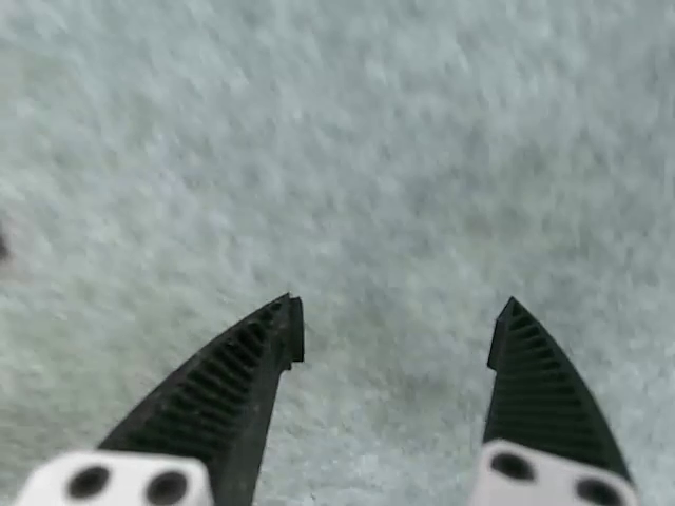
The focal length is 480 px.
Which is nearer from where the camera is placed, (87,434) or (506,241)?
(506,241)

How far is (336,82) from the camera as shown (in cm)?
14.5

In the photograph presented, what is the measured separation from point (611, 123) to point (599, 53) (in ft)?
0.075

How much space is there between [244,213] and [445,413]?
0.389 feet

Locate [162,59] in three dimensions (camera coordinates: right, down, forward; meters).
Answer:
(-0.049, -0.055, 0.141)

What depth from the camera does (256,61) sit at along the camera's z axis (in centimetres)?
14.1

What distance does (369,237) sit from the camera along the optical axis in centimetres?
16.8

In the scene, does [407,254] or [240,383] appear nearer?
[240,383]

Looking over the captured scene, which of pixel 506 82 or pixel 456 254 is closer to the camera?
pixel 506 82

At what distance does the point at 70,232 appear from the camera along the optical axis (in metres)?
0.165

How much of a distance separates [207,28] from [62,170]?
0.066m

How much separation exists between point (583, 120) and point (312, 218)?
0.304 feet

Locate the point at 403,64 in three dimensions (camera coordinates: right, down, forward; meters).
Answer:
(0.021, -0.054, 0.143)

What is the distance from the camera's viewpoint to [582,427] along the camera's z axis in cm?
8.2

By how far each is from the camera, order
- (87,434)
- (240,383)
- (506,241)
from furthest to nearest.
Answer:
(87,434) → (506,241) → (240,383)

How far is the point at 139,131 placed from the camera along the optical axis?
0.494 ft

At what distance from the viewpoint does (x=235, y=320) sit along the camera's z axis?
182 millimetres

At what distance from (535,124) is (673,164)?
0.053 metres

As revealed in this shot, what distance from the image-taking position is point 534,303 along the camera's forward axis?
0.592 ft

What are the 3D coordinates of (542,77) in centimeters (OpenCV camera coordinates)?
(6.4, -5.2, 14.7)

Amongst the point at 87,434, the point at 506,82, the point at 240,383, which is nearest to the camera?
the point at 240,383

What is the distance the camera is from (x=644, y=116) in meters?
0.154

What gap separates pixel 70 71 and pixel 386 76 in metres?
0.094
